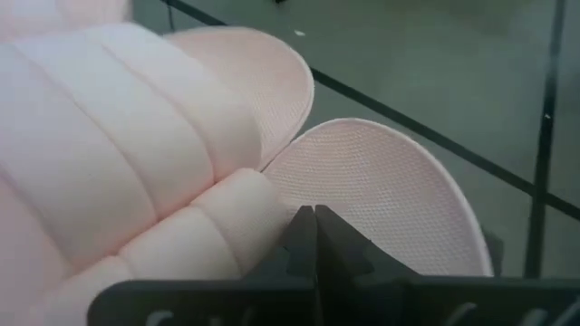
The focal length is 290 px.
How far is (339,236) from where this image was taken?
7.8 cm

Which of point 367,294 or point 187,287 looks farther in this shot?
point 367,294

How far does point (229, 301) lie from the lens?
0.035 m

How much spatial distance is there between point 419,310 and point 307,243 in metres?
0.038

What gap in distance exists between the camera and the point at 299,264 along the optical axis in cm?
6.3

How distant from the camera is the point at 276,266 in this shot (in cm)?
6.2

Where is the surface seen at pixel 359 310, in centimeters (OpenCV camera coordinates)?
(1.4, 3.0, 5.9)

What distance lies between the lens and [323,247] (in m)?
0.083

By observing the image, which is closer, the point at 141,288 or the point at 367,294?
the point at 141,288

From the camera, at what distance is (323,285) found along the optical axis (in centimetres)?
8.4

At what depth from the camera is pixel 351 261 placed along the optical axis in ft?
0.214

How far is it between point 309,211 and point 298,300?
0.212ft

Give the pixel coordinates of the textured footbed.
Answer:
(381,189)

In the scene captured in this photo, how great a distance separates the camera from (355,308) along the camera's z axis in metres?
0.061

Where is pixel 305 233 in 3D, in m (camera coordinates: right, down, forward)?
(0.005, 0.019, 0.080)
